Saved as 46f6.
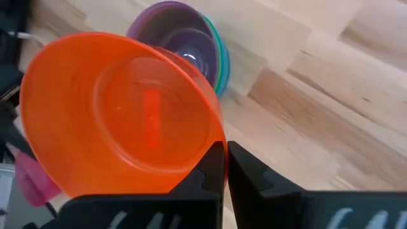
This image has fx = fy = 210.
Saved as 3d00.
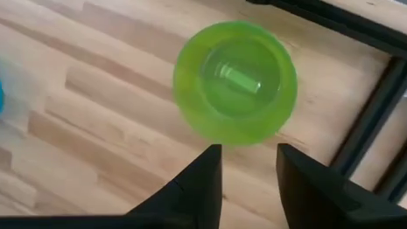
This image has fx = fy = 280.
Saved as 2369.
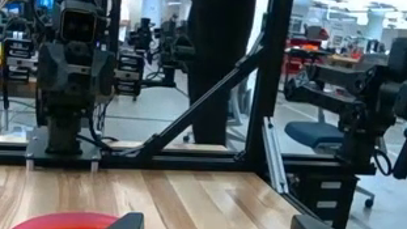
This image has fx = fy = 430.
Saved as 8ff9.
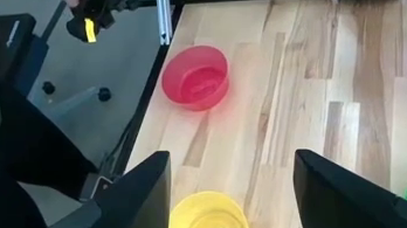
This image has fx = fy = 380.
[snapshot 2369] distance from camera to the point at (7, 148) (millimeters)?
737
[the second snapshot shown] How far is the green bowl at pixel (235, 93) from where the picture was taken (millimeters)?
317
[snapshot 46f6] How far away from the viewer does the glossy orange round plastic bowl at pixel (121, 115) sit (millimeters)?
142
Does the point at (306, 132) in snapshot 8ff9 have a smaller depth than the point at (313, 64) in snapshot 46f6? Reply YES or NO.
NO
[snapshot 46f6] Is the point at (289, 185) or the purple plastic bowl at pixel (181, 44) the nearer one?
point at (289, 185)
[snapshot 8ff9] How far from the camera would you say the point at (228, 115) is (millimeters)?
639
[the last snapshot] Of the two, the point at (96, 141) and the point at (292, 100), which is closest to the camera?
point at (292, 100)
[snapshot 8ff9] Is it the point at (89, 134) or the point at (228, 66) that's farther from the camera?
point at (89, 134)
